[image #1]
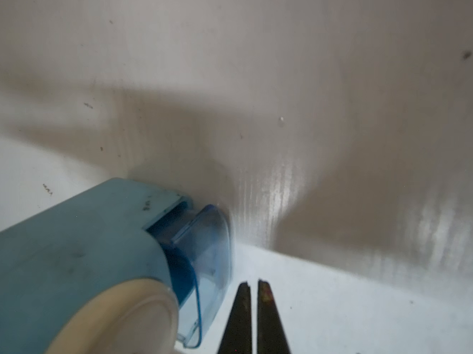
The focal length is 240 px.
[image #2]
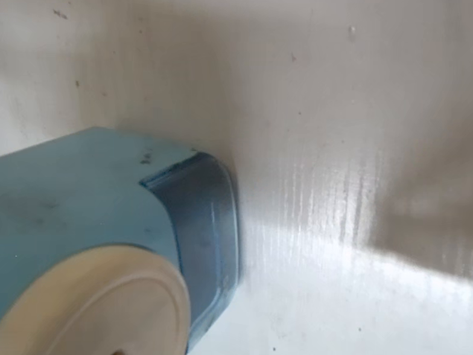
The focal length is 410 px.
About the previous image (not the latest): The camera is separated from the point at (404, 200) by 8.0 cm.
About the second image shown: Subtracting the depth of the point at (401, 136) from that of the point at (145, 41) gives 2.9 cm.
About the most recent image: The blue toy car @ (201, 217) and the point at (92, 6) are 6.9 cm apart.
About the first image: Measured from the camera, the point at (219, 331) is 14.8 cm away.
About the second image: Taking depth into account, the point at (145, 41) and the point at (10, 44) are 5.9 cm apart.
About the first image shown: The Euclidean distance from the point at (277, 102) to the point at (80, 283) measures 8.3 cm.
